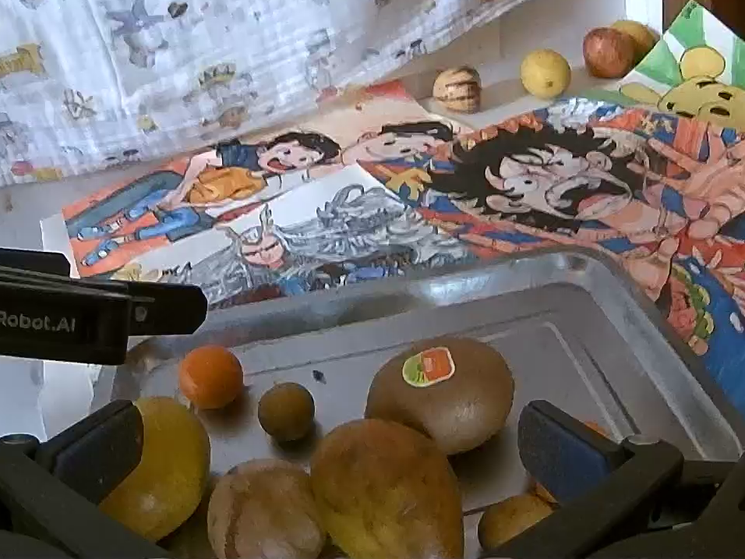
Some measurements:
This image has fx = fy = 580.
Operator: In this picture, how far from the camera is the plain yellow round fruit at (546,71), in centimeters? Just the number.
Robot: 56.7
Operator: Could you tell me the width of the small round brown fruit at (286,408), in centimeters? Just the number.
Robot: 2.7
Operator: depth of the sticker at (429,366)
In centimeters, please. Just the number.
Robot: 23.4
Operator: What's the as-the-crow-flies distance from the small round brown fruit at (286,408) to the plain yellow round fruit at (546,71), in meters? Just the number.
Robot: 0.476
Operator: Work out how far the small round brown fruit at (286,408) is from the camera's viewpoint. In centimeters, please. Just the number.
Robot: 27.0
